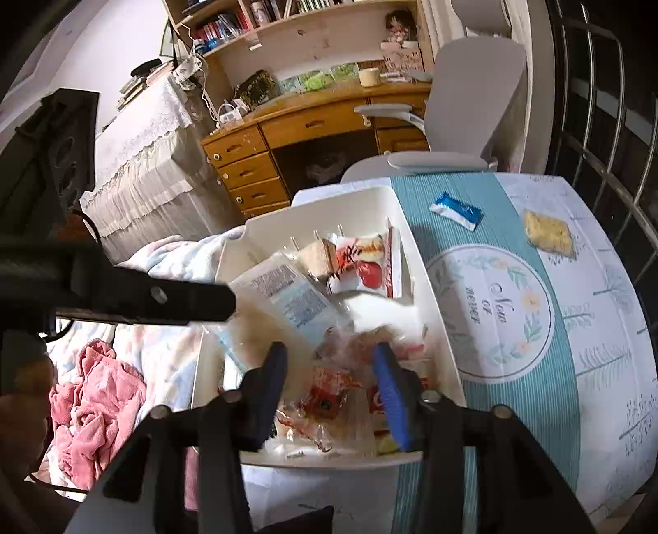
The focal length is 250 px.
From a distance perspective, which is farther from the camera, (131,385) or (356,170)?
(356,170)

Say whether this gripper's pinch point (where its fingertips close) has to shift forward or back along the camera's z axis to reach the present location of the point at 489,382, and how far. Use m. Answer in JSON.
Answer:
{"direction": "forward", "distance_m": 0.082}

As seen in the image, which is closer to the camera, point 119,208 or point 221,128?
point 221,128

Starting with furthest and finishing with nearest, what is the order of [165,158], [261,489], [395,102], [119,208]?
[119,208]
[165,158]
[395,102]
[261,489]

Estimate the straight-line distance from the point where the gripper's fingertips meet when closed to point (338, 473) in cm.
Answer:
16.8

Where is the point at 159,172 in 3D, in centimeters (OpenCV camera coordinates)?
(-97.5, -63.1, 109.8)

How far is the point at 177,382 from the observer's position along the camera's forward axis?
1.382 ft

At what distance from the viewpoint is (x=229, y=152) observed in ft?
3.69

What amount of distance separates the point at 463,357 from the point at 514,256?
0.17 metres

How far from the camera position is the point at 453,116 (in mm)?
567

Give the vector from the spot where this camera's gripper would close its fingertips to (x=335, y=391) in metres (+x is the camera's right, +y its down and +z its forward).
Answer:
(0.003, 0.052, 0.065)

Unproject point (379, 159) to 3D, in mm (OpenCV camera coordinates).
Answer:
(200, -503, 933)

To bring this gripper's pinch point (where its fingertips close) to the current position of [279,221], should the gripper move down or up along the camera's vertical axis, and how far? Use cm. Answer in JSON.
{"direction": "up", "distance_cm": 12.2}

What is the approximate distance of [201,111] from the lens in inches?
41.34

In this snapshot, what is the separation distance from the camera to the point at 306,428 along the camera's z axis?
0.619 ft

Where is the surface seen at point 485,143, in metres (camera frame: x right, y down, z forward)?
(0.372, -0.334, 0.453)

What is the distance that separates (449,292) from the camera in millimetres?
286

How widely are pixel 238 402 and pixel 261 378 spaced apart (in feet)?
0.05

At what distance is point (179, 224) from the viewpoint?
139.3 cm

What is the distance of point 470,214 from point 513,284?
5.11 inches

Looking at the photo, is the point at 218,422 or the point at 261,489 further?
the point at 261,489

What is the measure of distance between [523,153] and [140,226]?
2.08 metres

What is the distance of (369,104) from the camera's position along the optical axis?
2.844 ft

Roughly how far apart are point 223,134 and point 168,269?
78.7 cm

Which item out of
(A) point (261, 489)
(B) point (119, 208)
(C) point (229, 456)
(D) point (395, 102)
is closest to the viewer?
(C) point (229, 456)

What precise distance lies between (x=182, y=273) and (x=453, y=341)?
692mm

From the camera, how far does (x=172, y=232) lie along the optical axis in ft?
4.76
